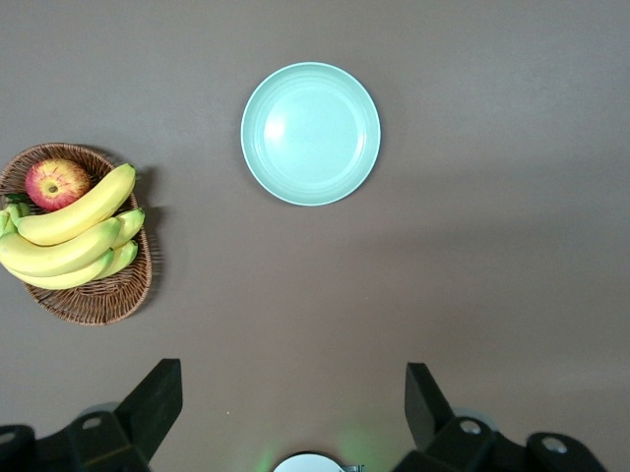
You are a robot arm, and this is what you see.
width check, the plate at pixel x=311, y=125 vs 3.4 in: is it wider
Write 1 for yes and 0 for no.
1
